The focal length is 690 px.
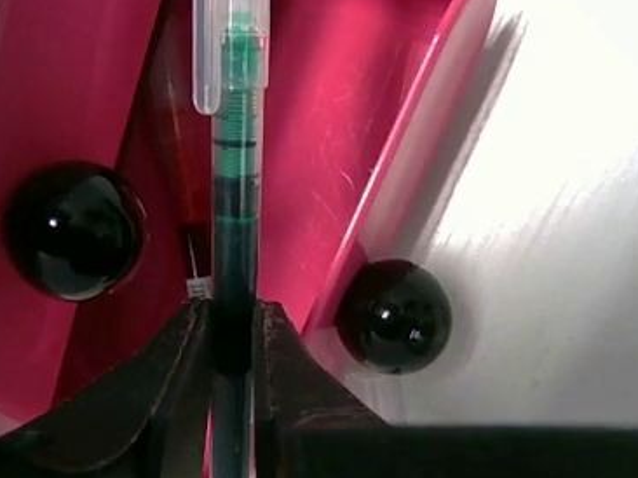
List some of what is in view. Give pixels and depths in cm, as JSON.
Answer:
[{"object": "pulled-out pink drawer", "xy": [384, 77], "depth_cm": 20.1}, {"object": "green pen", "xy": [234, 191], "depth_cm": 13.5}]

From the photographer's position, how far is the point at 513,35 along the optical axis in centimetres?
20.0

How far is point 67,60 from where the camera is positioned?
139 millimetres

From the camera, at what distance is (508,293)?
0.679ft

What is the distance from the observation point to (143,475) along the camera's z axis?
0.070 metres

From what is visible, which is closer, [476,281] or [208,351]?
[208,351]

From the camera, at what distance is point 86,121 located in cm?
15.2

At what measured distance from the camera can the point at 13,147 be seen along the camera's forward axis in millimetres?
135

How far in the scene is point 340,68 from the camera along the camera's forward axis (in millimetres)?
205

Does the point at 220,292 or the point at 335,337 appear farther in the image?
the point at 335,337

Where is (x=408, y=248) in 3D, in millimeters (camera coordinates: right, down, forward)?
(27, 3, 216)

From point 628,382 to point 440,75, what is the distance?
10.4 centimetres

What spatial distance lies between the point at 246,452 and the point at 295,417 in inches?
2.91

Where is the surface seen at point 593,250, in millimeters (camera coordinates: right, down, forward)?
(76, 3, 198)

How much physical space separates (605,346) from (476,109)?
0.251 ft

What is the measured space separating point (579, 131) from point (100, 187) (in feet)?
0.433

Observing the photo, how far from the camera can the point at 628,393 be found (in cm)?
19.8

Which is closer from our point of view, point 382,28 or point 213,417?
point 213,417
